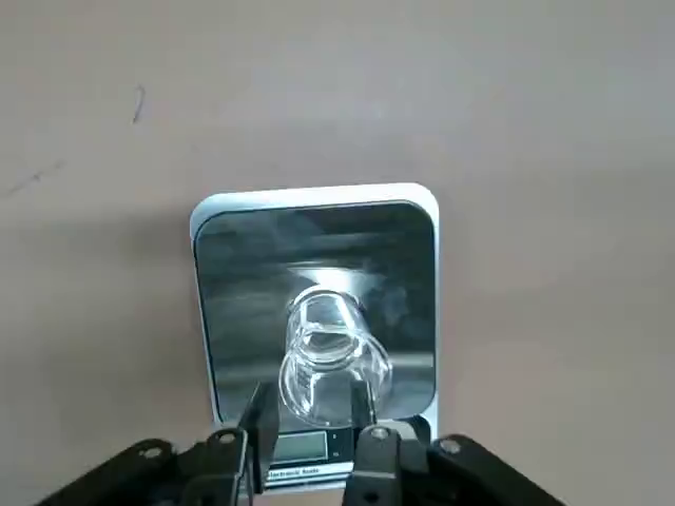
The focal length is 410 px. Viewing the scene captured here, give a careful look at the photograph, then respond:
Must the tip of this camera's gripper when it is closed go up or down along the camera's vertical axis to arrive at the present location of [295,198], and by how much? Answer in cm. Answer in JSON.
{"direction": "up", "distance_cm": 8.8}

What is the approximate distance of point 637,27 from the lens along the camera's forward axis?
0.842ft

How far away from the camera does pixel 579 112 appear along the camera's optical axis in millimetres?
264

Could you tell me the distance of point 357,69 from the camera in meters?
0.244

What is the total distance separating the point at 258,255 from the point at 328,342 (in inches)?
2.64

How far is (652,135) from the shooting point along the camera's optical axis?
0.894 ft

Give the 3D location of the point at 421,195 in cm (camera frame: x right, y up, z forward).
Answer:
(5.0, 3.6, 24.8)

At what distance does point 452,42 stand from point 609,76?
0.107 m

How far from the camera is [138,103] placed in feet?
0.773

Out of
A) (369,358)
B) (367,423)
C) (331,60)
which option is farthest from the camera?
(331,60)

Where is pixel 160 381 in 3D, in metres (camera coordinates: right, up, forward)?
(-0.119, -0.085, 0.272)

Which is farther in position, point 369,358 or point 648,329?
point 648,329

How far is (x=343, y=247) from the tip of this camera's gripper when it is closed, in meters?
0.108

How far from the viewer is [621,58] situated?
0.260 meters

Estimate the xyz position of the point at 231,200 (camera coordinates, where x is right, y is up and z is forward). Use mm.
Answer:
(-62, 31, 237)

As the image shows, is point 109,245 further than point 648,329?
No

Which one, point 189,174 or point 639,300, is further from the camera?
point 639,300

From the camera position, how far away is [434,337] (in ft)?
0.871

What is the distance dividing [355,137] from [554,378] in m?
0.230

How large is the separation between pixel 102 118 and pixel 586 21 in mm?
300

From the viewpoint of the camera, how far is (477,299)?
284 millimetres

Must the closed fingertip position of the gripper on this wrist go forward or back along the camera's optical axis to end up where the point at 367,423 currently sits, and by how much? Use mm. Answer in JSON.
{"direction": "back", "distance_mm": 39}

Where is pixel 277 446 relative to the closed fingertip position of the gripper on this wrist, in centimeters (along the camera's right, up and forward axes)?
(-3.3, -7.6, 12.2)

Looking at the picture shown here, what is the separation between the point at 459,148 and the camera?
0.856 ft

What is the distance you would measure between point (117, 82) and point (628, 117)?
0.321 meters

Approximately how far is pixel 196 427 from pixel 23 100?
0.228 metres

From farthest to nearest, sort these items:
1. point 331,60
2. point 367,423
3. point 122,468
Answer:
point 331,60, point 367,423, point 122,468
